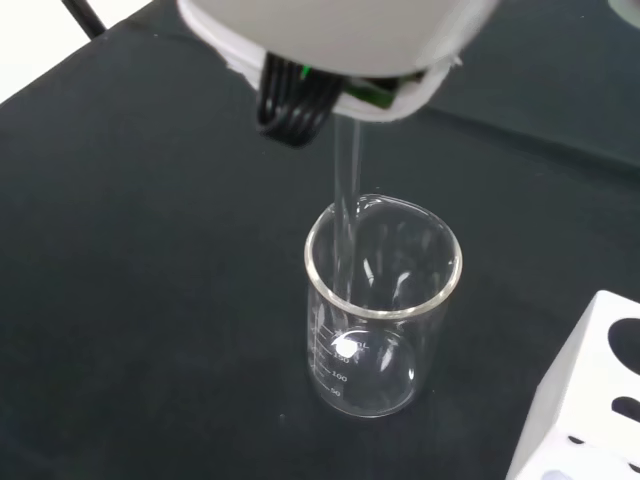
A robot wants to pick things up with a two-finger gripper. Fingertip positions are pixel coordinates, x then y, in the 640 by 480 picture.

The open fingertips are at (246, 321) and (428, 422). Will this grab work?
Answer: No

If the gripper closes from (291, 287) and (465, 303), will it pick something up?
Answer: Yes

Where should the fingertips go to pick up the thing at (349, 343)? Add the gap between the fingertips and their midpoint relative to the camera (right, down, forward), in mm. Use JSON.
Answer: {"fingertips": [[283, 279], [475, 306]], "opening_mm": 90, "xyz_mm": [25, 24, 283]}

